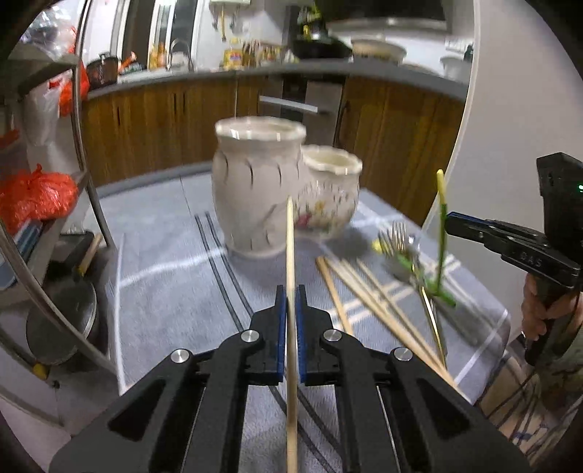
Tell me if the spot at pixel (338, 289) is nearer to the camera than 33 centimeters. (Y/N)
Y

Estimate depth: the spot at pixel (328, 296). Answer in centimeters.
around 21.4 centimeters

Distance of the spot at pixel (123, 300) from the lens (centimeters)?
around 17.1 centimeters

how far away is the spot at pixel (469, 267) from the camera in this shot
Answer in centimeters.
around 31.9 centimeters

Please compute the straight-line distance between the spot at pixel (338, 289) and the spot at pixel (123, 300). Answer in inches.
around 8.6 inches

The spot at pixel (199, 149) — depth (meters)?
around 1.450 meters

